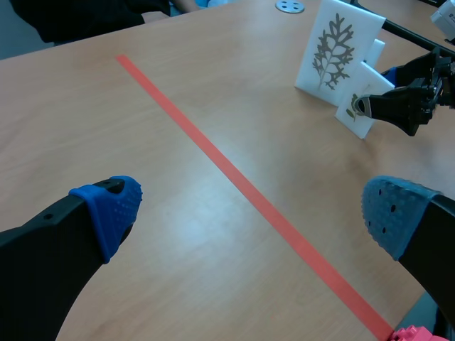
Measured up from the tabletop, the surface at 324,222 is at 0.0 centimetres.
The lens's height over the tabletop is 29.4 centimetres.
